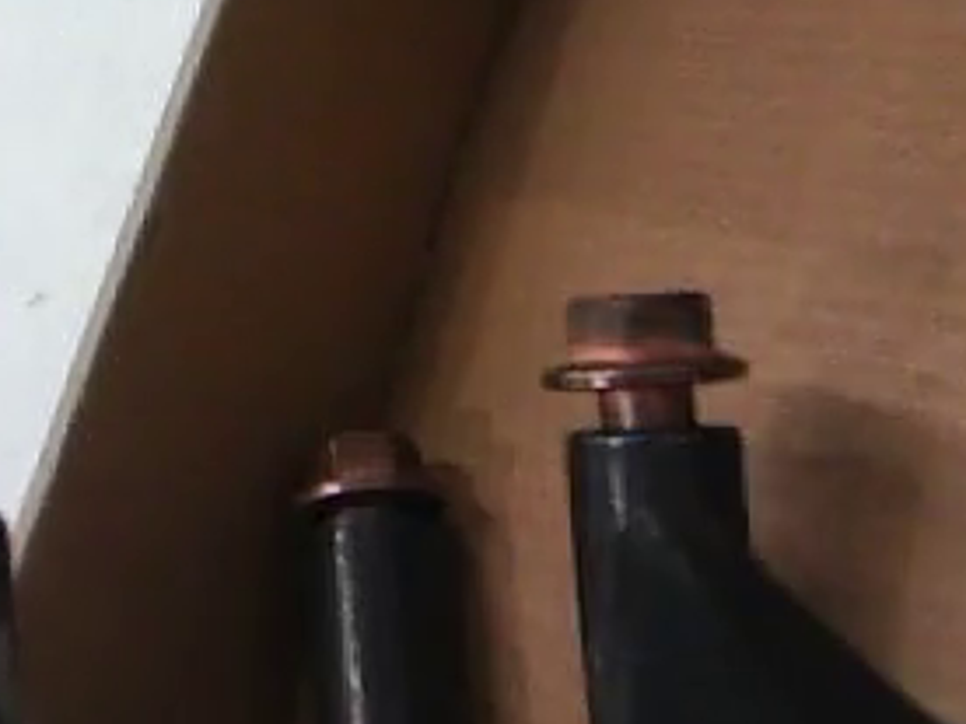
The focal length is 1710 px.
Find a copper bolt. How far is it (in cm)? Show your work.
Pixel: (642, 348)
Edge pixels: (557, 365), (728, 356)
Apparent span = √((728 - 557)² + (365 - 356)²) = 171 px
Real span ≈ 1.7 cm
Depth = focal length · real span / apparent span = 1710 · 1.7 / 171 = 17.0 cm
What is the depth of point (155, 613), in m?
0.199
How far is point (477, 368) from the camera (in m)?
0.225
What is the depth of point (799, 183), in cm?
20.4
